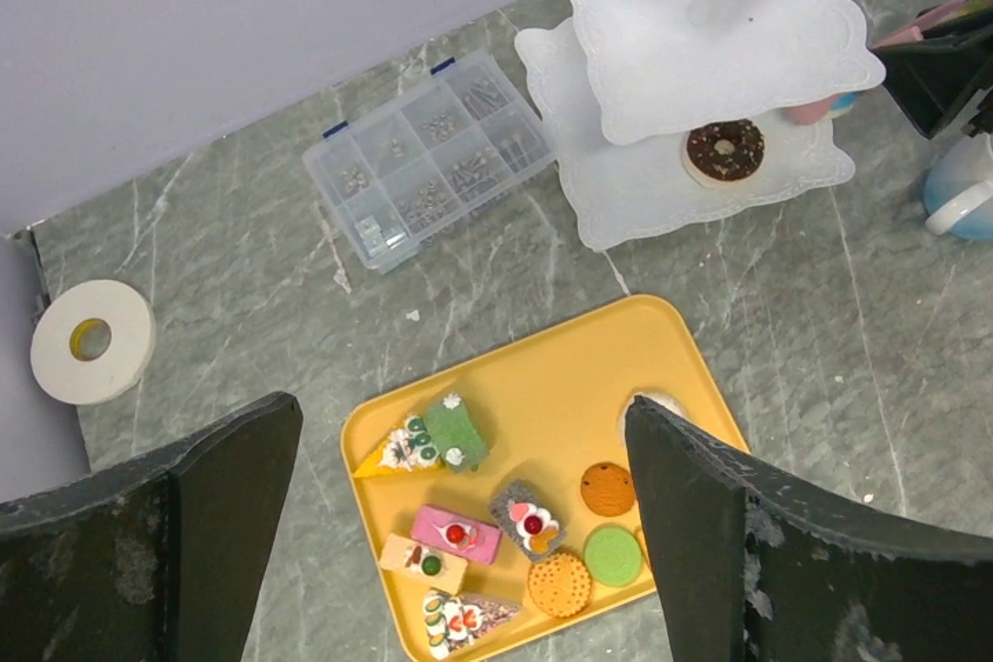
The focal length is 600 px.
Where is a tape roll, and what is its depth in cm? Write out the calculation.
Pixel: (84, 375)
Endpoints: (64, 401), (123, 282)
Apparent span = sqrt((123 - 64)^2 + (401 - 282)^2) = 133 px
Actual span ≈ 12.1 cm
Depth = focal length * actual span / apparent span = 600 * 12.1 / 133 = 54.6 cm
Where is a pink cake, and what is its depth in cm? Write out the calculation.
Pixel: (462, 537)
Endpoints: (414, 520), (498, 548)
Apparent span = sqrt((498 - 414)^2 + (548 - 520)^2) = 89 px
Actual span ≈ 6.8 cm
Depth = focal length * actual span / apparent span = 600 * 6.8 / 89 = 45.8 cm
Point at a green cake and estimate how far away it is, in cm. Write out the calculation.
Pixel: (458, 442)
Endpoints: (437, 402), (474, 469)
Apparent span = sqrt((474 - 437)^2 + (469 - 402)^2) = 77 px
Actual span ≈ 5.9 cm
Depth = focal length * actual span / apparent span = 600 * 5.9 / 77 = 46.0 cm
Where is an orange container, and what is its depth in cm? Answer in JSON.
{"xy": [548, 389], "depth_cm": 50.8}
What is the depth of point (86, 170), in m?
0.59
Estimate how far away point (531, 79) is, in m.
0.56
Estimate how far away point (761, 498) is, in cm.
8.3
